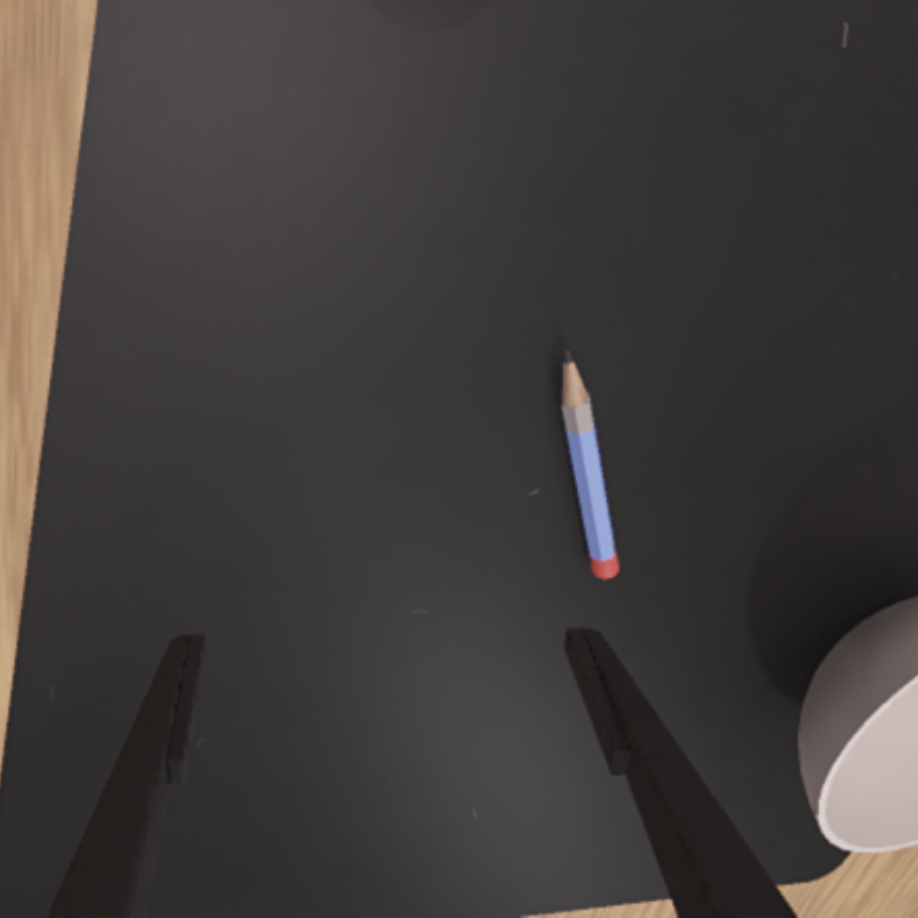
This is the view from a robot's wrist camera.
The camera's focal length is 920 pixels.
To touch pixel [155, 312], the robot must shift its gripper 1.9 inches left, 1.0 inches up and 3.6 inches forward.
Horizontally, the pencil is offset from the gripper to the right.
The gap between the jaw tips and pixel [518, 238] is about 5.0 inches.
